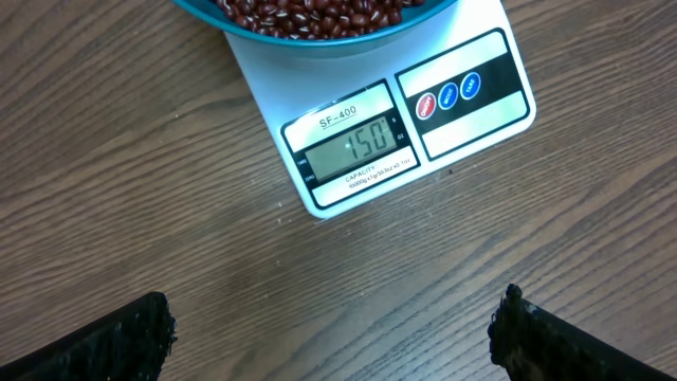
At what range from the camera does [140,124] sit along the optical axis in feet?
0.73

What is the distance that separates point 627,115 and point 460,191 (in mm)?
120

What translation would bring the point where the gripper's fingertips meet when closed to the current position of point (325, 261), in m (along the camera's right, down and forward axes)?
(-0.009, 0.013, 0.131)

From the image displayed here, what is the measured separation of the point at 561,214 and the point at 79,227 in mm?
318

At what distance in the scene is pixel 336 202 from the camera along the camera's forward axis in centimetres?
20.9

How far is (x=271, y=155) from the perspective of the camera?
0.730 ft

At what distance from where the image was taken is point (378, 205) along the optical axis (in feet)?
0.74

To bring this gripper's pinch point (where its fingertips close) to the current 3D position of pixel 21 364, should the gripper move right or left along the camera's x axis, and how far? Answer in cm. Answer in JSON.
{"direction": "left", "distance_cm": 5.3}

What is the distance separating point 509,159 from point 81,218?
28.3cm

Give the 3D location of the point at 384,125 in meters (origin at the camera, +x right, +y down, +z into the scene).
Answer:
(0.026, -0.039, 0.204)

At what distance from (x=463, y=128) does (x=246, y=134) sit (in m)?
0.14

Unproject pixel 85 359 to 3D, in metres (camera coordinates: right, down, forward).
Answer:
(-0.049, 0.032, 0.065)

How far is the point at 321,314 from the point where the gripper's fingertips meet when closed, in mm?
142

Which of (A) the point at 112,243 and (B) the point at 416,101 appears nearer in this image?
(B) the point at 416,101

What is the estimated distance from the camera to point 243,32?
0.12 m

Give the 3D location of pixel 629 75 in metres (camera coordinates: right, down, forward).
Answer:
(0.188, -0.075, 0.220)

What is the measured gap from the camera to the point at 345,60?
0.649 ft

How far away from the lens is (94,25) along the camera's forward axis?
0.22m

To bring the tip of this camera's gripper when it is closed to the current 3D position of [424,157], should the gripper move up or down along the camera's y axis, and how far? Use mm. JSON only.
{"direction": "up", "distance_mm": 54}

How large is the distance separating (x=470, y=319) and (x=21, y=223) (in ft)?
1.00

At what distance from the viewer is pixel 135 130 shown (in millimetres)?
222

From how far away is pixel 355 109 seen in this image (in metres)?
0.20

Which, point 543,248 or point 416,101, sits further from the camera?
point 543,248

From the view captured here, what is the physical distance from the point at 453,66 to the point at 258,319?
0.659 feet
